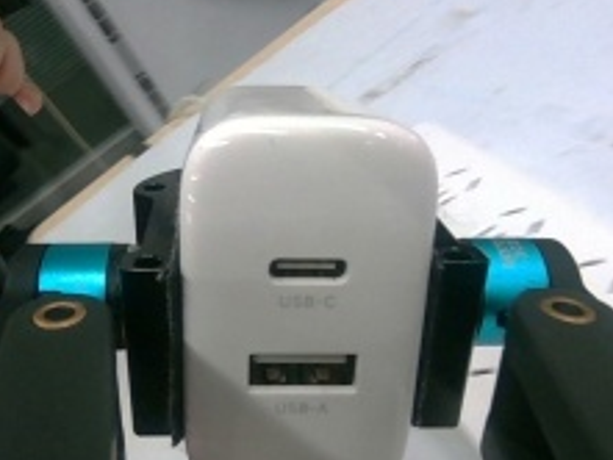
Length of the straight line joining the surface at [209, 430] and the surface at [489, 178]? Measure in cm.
Roughly 22.1 centimeters in a straight line.
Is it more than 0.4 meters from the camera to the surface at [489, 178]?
no
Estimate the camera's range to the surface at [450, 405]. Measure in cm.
The camera is 9.4 centimeters from the surface at [450, 405].
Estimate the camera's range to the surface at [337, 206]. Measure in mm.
82 millimeters or so.
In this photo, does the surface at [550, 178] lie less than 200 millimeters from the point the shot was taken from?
no
